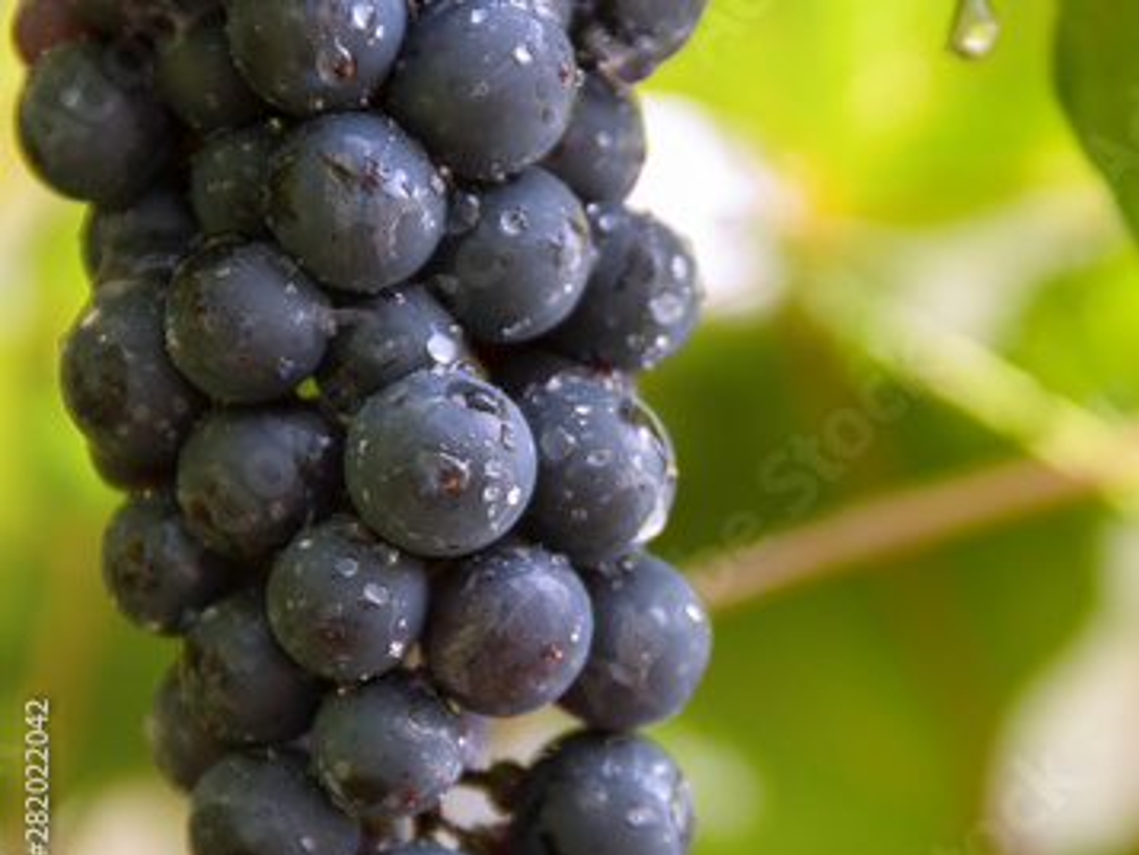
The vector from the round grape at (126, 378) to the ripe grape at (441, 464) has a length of 30 millimeters.
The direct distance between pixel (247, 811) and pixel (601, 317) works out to 48 millimeters.
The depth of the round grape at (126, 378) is 202 millimeters.
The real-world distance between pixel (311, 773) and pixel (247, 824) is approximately 6 millimeters.
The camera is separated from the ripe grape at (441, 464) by 191 millimeters.
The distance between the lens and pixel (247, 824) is 200 millimeters.
